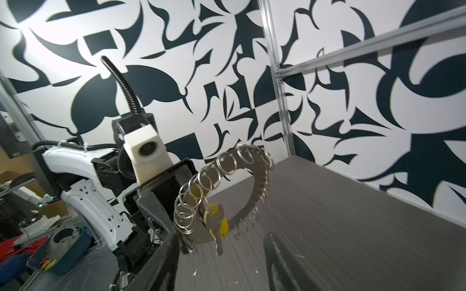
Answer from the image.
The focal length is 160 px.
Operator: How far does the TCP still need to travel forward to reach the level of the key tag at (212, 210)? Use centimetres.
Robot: roughly 6.2 cm
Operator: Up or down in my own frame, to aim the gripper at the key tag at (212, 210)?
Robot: down
